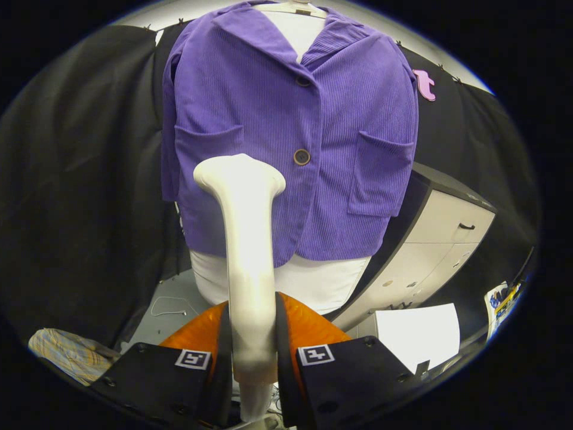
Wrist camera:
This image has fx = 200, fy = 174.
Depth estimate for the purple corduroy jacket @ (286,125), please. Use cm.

From where the picture was taken, the purple corduroy jacket @ (286,125) is about 24.2cm away.

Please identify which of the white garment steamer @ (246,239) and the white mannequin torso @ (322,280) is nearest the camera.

Looking at the white garment steamer @ (246,239) and the white mannequin torso @ (322,280), what sits nearer the lens is the white garment steamer.

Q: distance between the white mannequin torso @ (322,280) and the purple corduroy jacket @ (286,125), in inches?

The vector from the white mannequin torso @ (322,280) to the purple corduroy jacket @ (286,125) has a length of 12.0in.

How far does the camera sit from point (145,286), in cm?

Along the camera's viewing axis, point (145,286) is 89.4cm out.

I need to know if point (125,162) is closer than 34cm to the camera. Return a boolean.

false

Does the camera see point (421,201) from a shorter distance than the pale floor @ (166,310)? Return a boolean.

true

